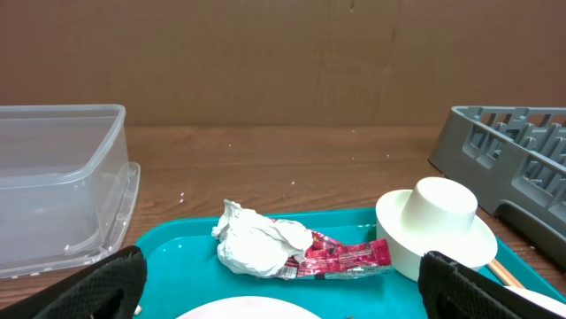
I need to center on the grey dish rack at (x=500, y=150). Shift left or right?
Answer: Right.
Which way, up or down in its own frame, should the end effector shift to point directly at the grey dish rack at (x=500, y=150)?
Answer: Down.
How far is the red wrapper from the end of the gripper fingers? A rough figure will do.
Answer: 20cm.
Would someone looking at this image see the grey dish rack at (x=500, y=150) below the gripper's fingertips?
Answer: No.
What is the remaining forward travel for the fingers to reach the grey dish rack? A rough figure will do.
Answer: 30cm.
